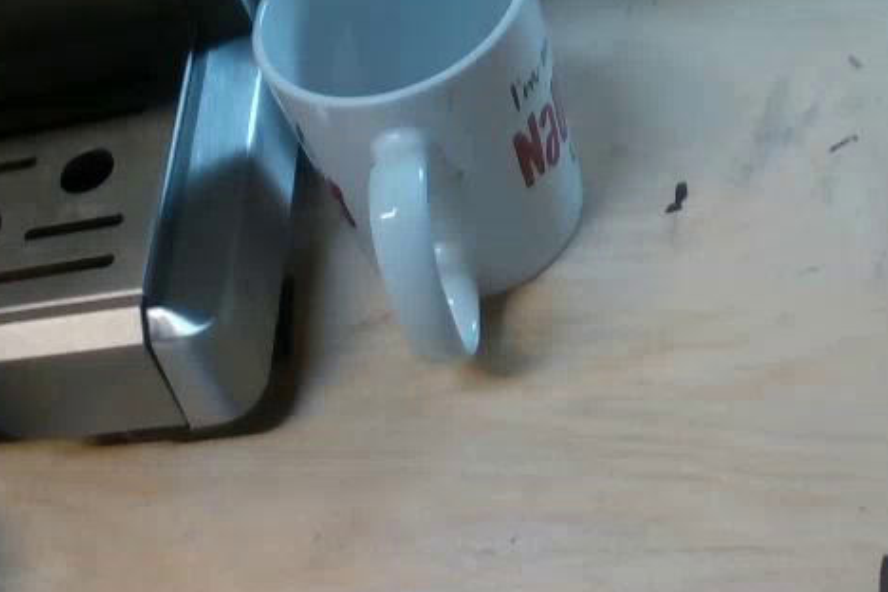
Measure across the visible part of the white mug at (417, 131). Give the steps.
True span ≈ 7.4 cm
Opposite edges: (327, 183), (550, 57)
Apparent span = √((550 - 327)² + (183 - 57)²) = 256 px
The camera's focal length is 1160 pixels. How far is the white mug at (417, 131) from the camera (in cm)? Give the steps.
Distance from the camera = focal length · true span / apparent span = 1160 · 7.4 / 256 = 33.5 cm
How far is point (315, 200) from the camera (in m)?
0.427
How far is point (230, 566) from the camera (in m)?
0.357
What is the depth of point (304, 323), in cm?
39.9
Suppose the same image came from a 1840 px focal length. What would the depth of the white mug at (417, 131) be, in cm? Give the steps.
Distance from the camera = focal length · true span / apparent span = 1840 · 7.4 / 256 = 53.2 cm
